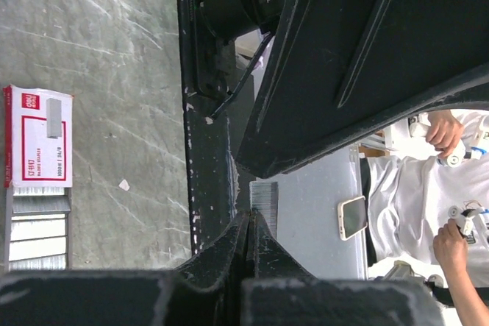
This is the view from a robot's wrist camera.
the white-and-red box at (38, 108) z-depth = 21.2 cm
